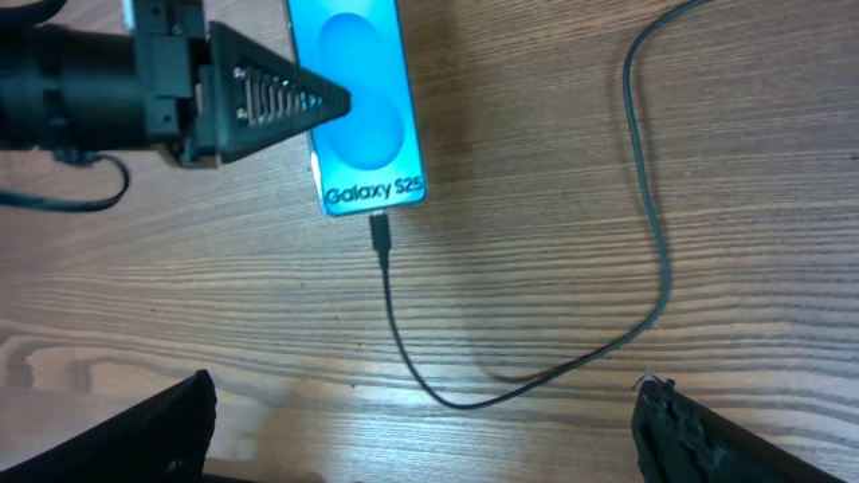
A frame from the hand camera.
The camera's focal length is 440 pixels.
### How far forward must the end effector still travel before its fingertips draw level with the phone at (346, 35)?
I'd say 22.0 centimetres.

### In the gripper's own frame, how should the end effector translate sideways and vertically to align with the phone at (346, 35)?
You'd move 4.9 centimetres left and 7.5 centimetres up.

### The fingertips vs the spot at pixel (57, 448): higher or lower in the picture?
The fingertips are higher in the picture.

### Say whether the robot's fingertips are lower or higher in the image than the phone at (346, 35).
The robot's fingertips are lower in the image.

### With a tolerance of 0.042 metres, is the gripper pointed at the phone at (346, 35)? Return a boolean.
false

